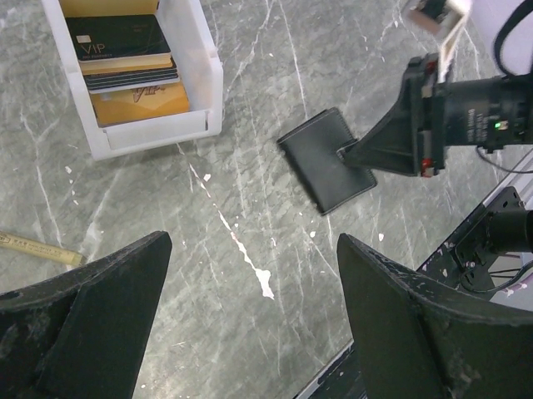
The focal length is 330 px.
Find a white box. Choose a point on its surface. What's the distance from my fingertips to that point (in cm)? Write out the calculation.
Where the fingertips would meet: pixel (268, 242), depth ≈ 14.9 cm
White box: pixel (158, 133), depth ≈ 29.5 cm
Ahead = object depth - fingertip depth = 29.5 - 14.9 = 14.6 cm
Right of the fingertips ≈ -9.8 cm
Down from the fingertips ≈ -8.1 cm
Distance = √(ahead² + right² + down²) = √(14.6² + (-9.8)² + (-8.1)²) = 19.4 cm
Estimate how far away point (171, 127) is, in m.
0.298
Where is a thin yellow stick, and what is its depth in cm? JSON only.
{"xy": [37, 247], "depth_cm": 27.1}
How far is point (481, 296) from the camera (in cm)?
49.4
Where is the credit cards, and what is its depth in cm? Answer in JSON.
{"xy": [125, 62], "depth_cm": 31.0}
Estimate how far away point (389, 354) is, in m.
0.089
